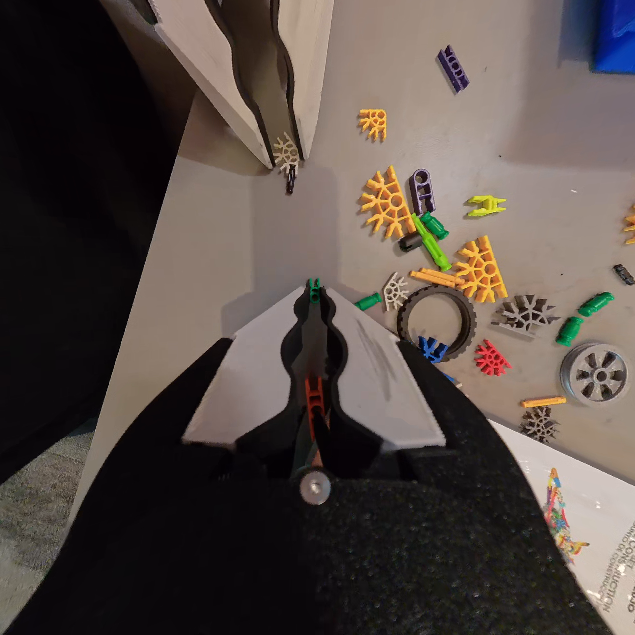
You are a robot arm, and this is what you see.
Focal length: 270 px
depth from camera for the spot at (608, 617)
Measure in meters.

0.163 m, roughly.

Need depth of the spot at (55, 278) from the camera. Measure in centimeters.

Roughly 12.5 cm.

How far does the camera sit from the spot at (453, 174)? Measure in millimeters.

Looks like 153 mm.

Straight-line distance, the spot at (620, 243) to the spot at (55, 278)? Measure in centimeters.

About 30.6 cm, straight-line.

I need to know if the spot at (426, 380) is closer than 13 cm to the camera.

Yes.

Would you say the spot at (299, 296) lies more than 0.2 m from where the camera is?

No.

